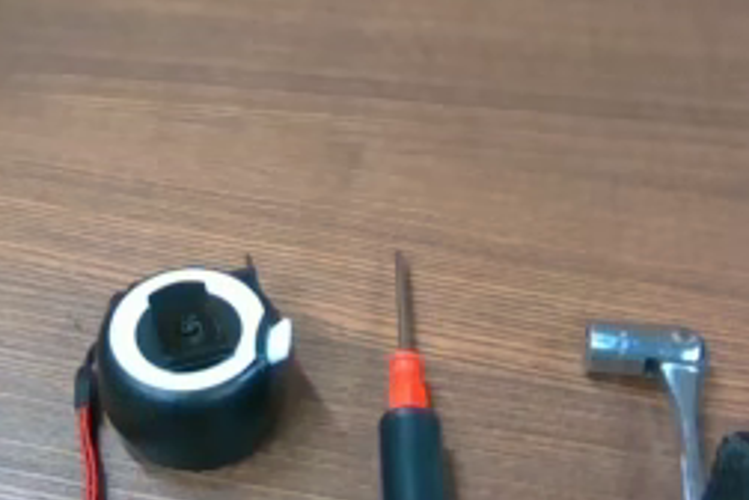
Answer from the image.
> To slide the round black tape reel away from the centre of the photo, which side of it should you push on, left or right?
right
> If you faced the camera, which of your ears, left or right, would be nearer to the round black tape reel?
right
